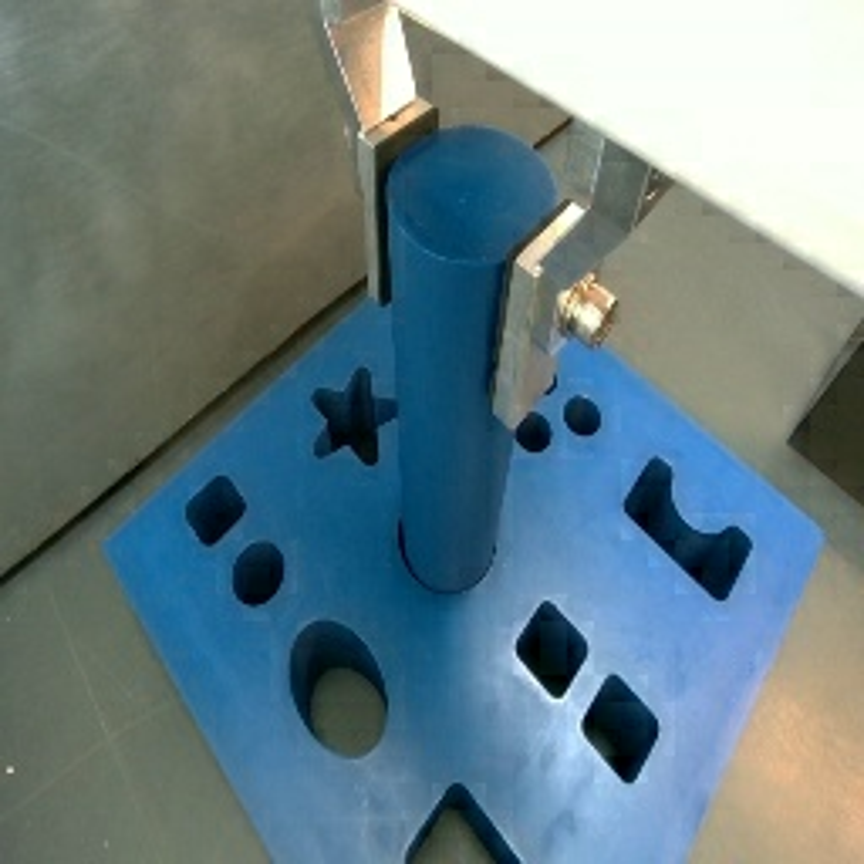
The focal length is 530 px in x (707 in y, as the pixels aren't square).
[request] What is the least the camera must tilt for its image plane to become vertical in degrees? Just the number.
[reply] 55
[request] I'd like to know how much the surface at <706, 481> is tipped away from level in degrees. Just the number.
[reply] 0
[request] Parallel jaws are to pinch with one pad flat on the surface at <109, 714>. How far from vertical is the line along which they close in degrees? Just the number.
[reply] 0
